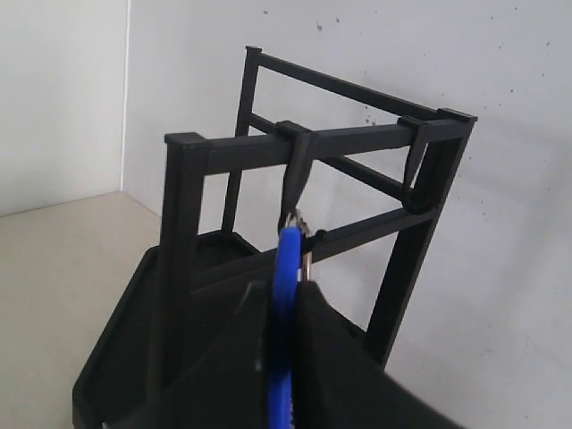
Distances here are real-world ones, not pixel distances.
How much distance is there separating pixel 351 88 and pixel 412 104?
5.4cm

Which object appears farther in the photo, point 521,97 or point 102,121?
point 102,121

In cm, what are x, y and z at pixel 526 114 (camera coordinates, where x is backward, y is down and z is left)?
(-43.3, -7.9, -23.6)

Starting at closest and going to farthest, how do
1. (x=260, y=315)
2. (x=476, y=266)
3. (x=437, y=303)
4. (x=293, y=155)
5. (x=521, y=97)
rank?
(x=260, y=315) → (x=293, y=155) → (x=521, y=97) → (x=476, y=266) → (x=437, y=303)

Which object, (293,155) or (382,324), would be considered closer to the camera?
(293,155)

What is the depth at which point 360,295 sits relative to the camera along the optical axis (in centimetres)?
59.9

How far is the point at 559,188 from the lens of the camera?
42.6 cm

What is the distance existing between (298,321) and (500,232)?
0.435 metres

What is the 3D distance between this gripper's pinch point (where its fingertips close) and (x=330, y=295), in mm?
530

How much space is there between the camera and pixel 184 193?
151 mm

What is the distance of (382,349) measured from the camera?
1.196 feet

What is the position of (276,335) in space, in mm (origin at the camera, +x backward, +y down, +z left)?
(-101, 32, 2)

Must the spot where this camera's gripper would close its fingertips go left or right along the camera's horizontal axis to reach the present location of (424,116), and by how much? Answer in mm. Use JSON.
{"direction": "right", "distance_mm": 97}

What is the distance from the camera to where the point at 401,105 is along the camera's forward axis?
31.9cm

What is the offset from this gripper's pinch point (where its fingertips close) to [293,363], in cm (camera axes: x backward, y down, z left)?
(2.3, 0.5, -0.3)

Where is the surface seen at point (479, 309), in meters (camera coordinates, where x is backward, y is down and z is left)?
(-0.497, 0.127, -0.218)

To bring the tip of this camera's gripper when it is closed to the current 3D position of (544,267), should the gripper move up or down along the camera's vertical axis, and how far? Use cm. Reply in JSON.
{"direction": "down", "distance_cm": 4.0}

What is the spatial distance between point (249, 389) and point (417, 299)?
51.5 centimetres

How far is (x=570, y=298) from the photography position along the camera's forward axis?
43.6 cm

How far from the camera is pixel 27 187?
798 millimetres

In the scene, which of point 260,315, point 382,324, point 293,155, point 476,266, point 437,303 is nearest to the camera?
point 260,315

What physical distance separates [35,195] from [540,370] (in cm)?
82.6

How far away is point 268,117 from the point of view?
64.9 cm

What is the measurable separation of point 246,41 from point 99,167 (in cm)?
43.3

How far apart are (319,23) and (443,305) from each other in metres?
0.381

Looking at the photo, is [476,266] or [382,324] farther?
[476,266]

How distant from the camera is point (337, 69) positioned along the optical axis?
56.2 cm
